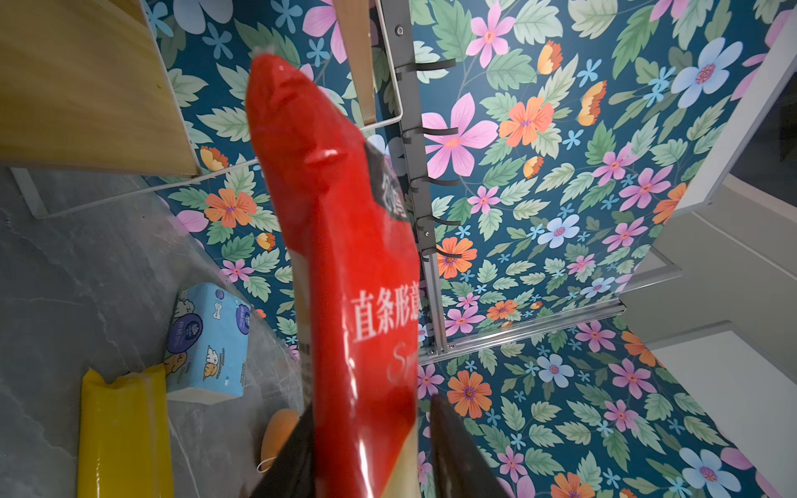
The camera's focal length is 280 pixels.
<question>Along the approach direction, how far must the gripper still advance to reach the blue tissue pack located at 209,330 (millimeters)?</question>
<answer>232 mm</answer>
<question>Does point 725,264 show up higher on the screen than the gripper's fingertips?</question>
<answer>yes</answer>
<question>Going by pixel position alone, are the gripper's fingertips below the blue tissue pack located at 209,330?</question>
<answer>yes</answer>
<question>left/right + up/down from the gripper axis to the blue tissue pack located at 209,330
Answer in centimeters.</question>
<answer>22.8 cm to the left, then 16.8 cm down</answer>
